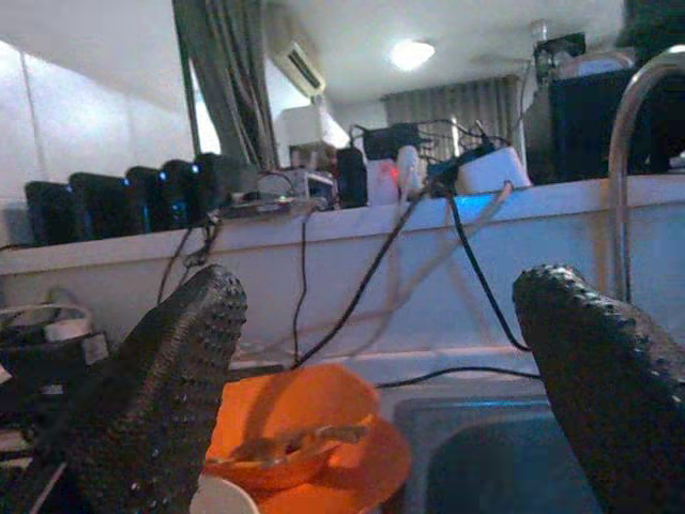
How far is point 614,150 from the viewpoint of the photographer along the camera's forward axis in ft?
1.427

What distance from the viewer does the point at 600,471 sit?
2.77 inches

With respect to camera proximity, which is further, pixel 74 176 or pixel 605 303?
pixel 74 176

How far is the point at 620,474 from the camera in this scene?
66 mm

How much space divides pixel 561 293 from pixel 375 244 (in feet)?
1.502

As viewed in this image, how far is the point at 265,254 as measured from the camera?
574mm

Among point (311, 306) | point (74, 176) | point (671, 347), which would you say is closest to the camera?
point (671, 347)

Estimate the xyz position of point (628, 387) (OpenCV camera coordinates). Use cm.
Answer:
(4.3, 1.9, 6.4)

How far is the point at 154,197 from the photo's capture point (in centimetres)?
68.3

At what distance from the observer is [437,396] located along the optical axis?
508 mm

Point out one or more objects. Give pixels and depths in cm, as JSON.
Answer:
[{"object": "orange bowl", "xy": [294, 425], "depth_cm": 45.7}]

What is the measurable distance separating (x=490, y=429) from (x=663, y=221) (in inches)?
11.94

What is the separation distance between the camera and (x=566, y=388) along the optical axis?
0.080 m

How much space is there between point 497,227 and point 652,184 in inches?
6.65

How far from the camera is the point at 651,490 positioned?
6.0 centimetres

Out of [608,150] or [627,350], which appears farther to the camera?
[608,150]

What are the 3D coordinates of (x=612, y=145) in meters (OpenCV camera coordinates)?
(0.276, -0.116, 0.436)

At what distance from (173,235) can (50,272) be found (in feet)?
0.765
